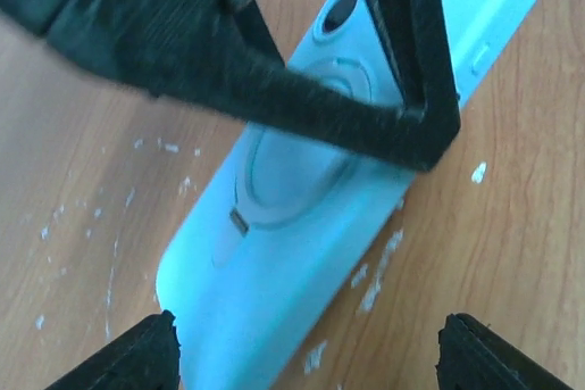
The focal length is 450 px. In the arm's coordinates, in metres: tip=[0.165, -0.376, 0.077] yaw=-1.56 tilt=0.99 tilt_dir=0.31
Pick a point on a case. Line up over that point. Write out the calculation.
Case: at (272, 293)
Going straight down, the gripper lands at: (393, 371)
Gap right in the image ≈ -0.013 m
Gap up in the image ≈ 0.013 m
Image right, in the arm's axes = (cos(yaw), sin(yaw)) = (cos(-1.56), sin(-1.56)) = (0.011, -1.000)
Image up, in the arm's axes = (-sin(yaw), cos(yaw)) = (1.000, 0.011)
Move = gap right * image right + gap up * image up = -0.013 * (0.011, -1.000) + 0.013 * (1.000, 0.011) = (0.013, 0.013) m
Target = tip + move = (0.165, -0.376) + (0.013, 0.013) = (0.178, -0.363) m
Distance to move = sqrt(0.013^2 + 0.013^2) = 0.018 m
Already lined up (within 0.02 m)? 0.018 < 0.02, so yes
